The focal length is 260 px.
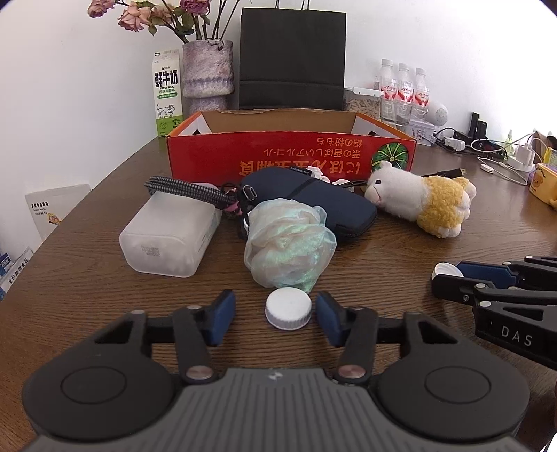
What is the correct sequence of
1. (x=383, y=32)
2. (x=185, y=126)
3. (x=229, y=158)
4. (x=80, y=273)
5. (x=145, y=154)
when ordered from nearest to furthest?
(x=80, y=273) < (x=229, y=158) < (x=185, y=126) < (x=145, y=154) < (x=383, y=32)

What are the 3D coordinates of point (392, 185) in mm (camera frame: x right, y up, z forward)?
(116, 48, 240)

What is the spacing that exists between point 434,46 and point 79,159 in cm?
122.5

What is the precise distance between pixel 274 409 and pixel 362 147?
30.5 cm

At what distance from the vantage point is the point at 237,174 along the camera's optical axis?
304mm

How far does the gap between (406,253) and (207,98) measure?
54.2 centimetres

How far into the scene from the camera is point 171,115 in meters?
0.56

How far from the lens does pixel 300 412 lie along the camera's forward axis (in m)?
0.05

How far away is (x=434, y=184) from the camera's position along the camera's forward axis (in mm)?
212

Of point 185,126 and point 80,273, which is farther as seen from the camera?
point 185,126

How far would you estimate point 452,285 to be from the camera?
0.481 ft

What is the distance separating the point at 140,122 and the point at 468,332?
841 millimetres

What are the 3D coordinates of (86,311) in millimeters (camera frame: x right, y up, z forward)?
(-139, -58, 148)

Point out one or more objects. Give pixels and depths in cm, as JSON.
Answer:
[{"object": "desk", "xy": [400, 250], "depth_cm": 21.4}]

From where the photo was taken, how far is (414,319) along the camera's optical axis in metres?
0.09

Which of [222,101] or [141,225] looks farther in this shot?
[222,101]

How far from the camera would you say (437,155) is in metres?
0.52

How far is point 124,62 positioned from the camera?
1.752 ft
